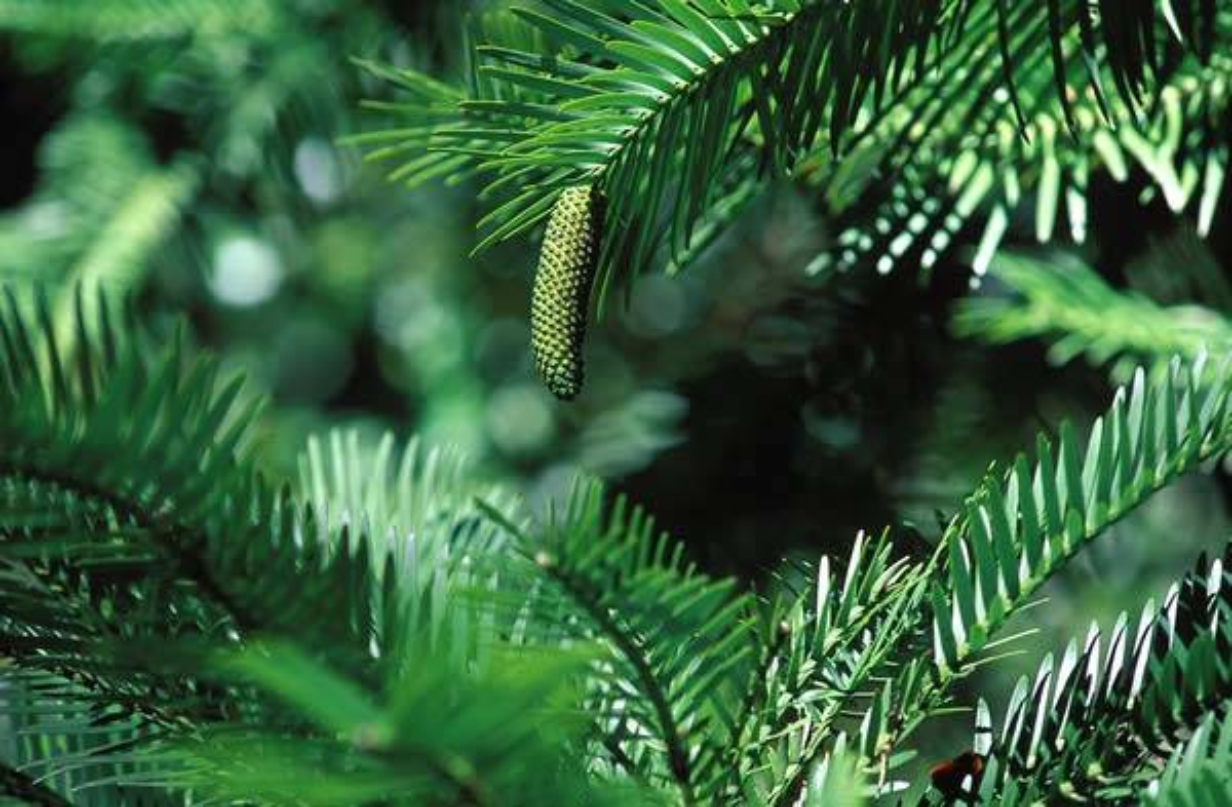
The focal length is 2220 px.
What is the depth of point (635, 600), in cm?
64.2
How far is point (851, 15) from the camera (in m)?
0.764
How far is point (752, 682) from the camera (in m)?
0.712
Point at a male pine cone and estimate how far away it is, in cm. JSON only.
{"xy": [565, 288], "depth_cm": 78.3}
